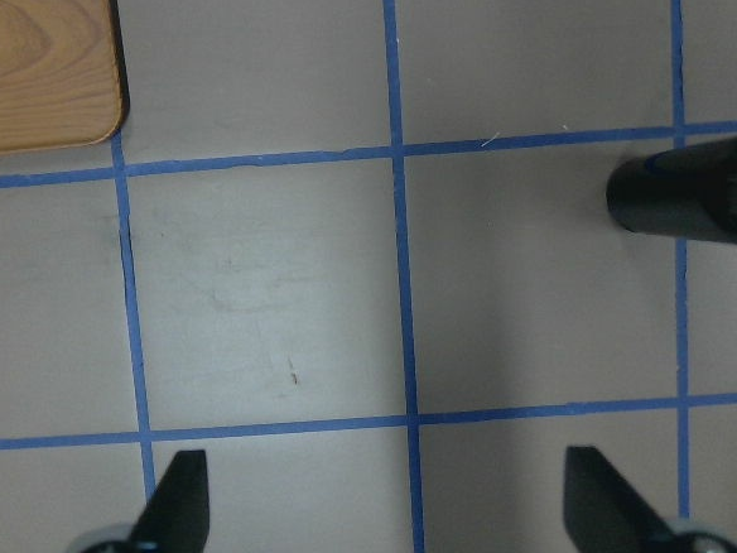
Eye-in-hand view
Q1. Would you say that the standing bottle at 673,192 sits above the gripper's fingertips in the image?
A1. yes

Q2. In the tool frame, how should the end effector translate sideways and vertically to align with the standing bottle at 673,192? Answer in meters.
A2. 0.222 meters to the right, 0.072 meters up

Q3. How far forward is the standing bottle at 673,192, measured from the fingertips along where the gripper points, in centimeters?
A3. 25.3 centimeters

